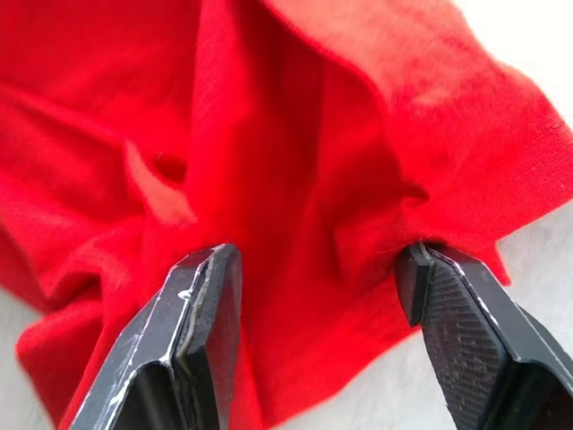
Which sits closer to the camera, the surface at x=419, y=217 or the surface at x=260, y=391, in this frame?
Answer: It's the surface at x=419, y=217.
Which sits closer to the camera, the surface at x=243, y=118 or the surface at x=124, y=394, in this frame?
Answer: It's the surface at x=124, y=394.
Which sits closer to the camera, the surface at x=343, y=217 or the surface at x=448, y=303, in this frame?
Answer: It's the surface at x=448, y=303.
